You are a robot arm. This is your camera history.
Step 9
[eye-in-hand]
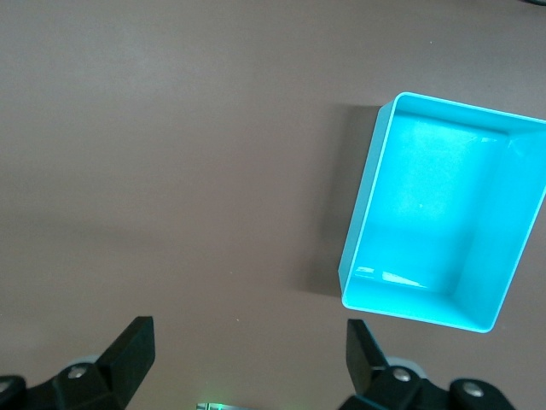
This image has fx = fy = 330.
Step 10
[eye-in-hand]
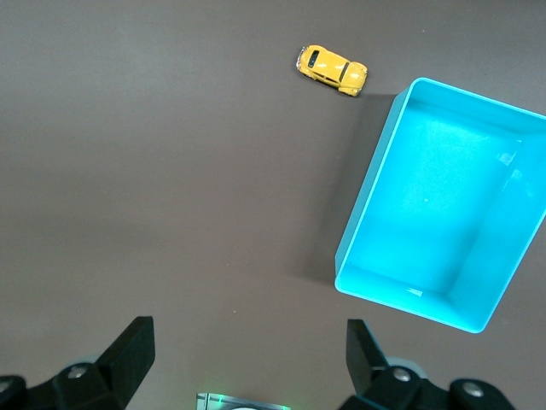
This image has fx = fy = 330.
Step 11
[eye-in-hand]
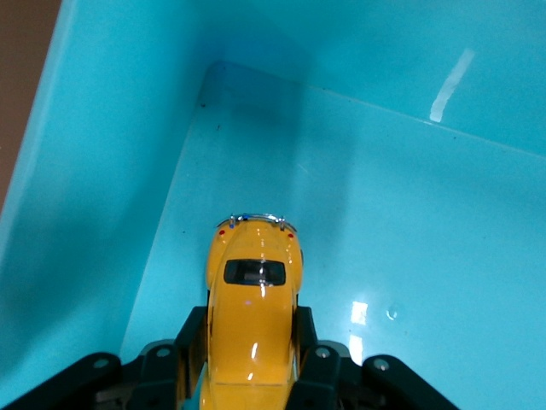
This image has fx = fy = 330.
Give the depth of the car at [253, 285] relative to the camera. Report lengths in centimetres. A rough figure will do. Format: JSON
{"answer_cm": 14}
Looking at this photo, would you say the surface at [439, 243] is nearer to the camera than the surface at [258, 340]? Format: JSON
{"answer": false}
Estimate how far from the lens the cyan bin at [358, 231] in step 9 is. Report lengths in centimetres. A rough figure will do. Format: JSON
{"answer_cm": 49}
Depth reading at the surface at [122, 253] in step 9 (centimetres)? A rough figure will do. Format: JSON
{"answer_cm": 60}
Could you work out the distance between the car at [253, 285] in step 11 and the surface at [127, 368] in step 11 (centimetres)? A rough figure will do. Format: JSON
{"answer_cm": 5}
